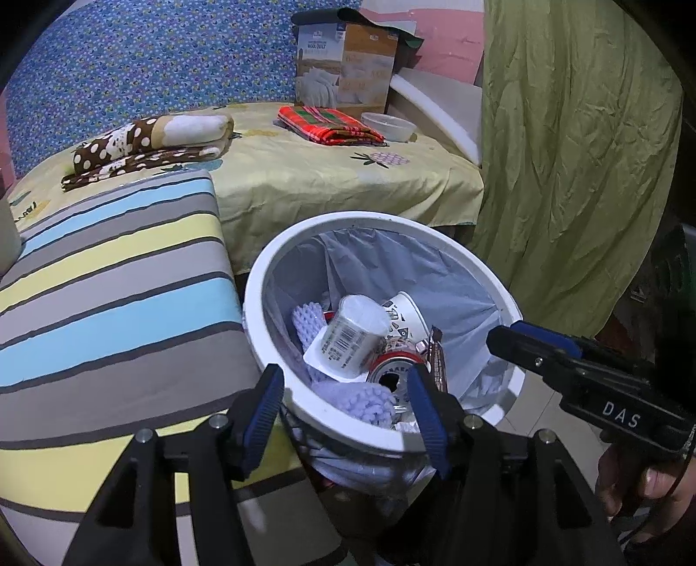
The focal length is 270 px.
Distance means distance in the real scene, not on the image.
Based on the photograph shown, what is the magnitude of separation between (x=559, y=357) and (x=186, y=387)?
204 mm

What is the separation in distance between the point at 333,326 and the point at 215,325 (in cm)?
9.5

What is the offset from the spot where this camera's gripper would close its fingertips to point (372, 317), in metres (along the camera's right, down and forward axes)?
(0.023, -0.021, 0.094)

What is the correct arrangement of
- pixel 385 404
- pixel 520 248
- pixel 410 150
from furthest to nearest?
pixel 410 150
pixel 520 248
pixel 385 404

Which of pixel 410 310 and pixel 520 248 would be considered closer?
pixel 410 310

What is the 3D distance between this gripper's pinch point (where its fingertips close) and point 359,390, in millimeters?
36

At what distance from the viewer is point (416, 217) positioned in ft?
2.31

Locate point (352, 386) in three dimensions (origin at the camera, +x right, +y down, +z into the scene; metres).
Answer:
(0.005, 0.056, 0.168)

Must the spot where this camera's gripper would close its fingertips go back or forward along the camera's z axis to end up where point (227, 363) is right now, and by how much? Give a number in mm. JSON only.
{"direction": "forward", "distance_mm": 19}

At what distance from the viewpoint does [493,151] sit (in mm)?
694

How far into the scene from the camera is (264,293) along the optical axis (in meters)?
0.19

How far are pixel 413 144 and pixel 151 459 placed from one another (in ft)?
3.64

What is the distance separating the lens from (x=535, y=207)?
67.6 centimetres

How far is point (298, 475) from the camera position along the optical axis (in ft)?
0.39

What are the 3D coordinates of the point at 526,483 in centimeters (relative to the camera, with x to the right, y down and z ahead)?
(5.3, 5.3, 5.1)

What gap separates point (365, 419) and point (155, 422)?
12.6 cm

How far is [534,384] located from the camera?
77.3cm

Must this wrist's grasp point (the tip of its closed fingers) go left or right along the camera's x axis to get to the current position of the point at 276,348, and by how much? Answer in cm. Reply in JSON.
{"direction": "left", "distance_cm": 4.2}

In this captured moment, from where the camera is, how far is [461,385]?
0.24 metres

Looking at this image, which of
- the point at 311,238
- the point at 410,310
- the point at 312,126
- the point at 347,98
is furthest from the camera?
the point at 347,98

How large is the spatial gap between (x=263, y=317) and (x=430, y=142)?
1.09 metres

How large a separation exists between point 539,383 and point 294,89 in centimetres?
177.4

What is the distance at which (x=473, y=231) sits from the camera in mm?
839

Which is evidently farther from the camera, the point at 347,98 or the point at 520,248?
the point at 347,98

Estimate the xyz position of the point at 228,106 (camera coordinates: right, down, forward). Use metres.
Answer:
(-0.576, -0.956, 0.972)

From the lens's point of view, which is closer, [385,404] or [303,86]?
[385,404]

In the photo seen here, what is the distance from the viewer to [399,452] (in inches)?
5.05
